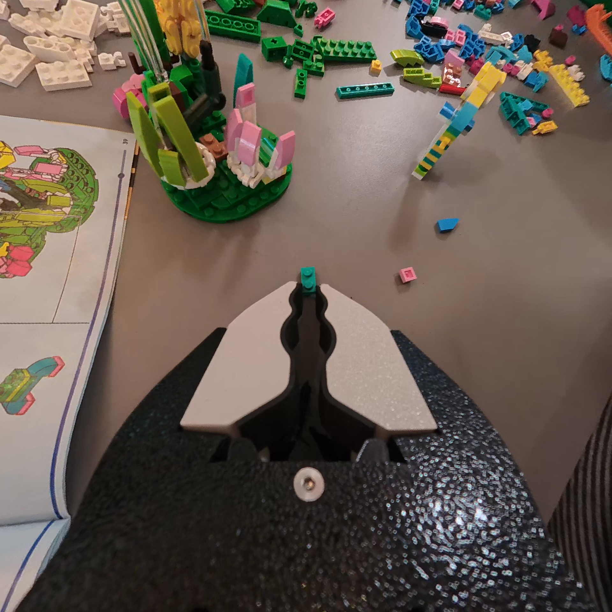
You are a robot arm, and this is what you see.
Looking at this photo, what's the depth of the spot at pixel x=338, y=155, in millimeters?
177
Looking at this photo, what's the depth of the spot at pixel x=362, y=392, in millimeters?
72
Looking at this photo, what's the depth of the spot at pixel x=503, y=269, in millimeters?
177
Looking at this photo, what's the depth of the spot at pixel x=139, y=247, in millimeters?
136
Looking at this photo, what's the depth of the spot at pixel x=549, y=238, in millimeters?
193
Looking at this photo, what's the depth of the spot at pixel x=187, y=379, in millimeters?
75
